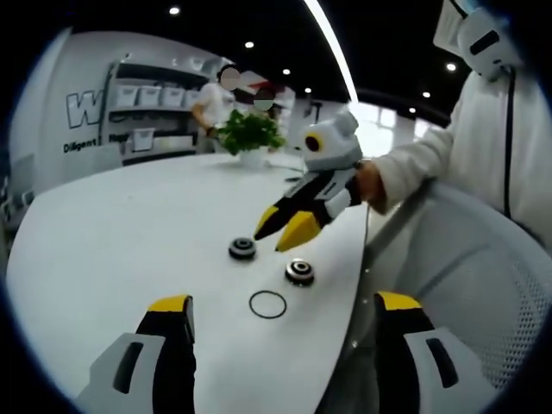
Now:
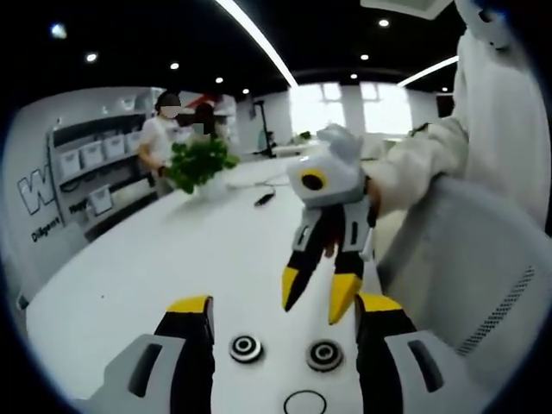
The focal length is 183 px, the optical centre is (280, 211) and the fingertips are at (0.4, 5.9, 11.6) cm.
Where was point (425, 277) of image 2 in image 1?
[399, 257]
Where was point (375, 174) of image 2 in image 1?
[380, 166]
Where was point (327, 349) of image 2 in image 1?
[303, 265]
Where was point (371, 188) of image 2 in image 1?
[366, 169]
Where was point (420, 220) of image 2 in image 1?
[407, 213]
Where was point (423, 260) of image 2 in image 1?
[402, 245]
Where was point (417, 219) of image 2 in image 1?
[405, 212]
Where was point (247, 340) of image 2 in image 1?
[246, 241]
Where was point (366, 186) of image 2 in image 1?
[359, 164]
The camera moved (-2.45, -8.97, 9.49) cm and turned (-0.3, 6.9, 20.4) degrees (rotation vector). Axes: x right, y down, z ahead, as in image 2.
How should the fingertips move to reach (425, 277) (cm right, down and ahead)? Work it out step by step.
Same point in image 1: (399, 257)
Lens distortion: too large to triangulate
Estimated depth ≈ 19.2 cm
Right of the camera ≈ 21.1 cm
Down from the camera ≈ 9.6 cm
From the fingertips = (right, down, depth) − fingertips = (21.1, 9.6, 19.2) − (0.4, 5.9, 11.6) = (20.7, 3.7, 7.6) cm
Between the fingers? no
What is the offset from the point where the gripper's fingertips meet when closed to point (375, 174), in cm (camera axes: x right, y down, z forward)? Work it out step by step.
Same point in image 1: (380, 166)
Lens distortion: noticeable, but triangulation still works here
With the camera's turn undone = (380, 166) rotated by (0.3, -6.9, -20.4) degrees = (333, 140)
Disparity in x = 333 − 375 = -42 px
Pixels from centre = 333 − 280 = 53 px
Depth = (focal length × move right − pixels from centre × move ahead) ÷ disparity = (183 × (-2.45) − 53 × 9.49) ÷ (-42) = (-448.35 − 502.97) ÷ (-42) = -951.32 ÷ (-42) = 22.7 cm
Right of the camera ≈ 13.2 cm
Down from the camera ≈ -5.1 cm
From the fingertips = (right, down, depth) − fingertips = (13.2, -5.1, 22.7) − (0.4, 5.9, 11.6) = (12.8, -11.0, 11.1) cm
Between the fingers? no
